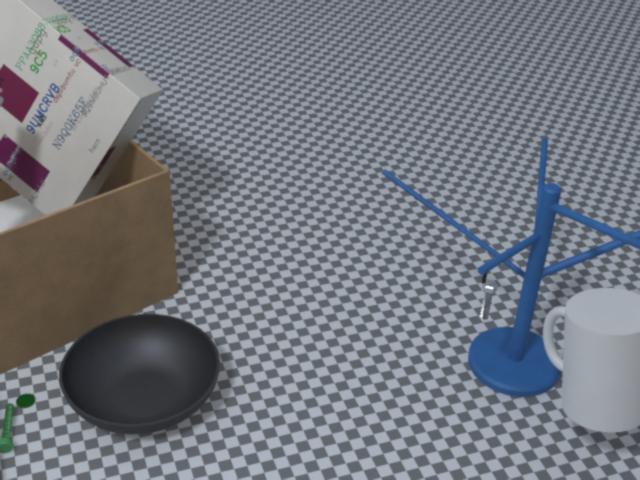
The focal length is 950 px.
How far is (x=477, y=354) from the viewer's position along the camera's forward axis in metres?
1.03

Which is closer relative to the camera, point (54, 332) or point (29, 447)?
point (29, 447)

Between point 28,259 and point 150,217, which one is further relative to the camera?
point 150,217

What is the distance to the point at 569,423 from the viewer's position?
0.97 m

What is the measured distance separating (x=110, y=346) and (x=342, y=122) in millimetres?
584

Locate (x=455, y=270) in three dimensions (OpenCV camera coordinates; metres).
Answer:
(0.166, 0.037, 1.169)

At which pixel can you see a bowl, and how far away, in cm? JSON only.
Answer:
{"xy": [139, 373], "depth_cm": 100.4}

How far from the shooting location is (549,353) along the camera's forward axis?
0.93 meters

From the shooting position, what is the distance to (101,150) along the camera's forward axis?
1.01 m

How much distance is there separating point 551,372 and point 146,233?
0.46 metres

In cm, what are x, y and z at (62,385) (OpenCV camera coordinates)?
(-25.2, 14.2, 93.2)

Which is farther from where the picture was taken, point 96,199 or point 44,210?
point 44,210

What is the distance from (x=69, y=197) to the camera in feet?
3.42

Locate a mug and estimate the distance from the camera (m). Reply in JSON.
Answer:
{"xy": [599, 358], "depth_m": 0.828}

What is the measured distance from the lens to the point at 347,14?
1.77 m

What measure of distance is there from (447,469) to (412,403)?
0.09 metres

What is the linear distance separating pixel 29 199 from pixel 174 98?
0.47 metres

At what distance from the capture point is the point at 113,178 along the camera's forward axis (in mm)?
1132

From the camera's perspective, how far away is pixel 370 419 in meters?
0.97
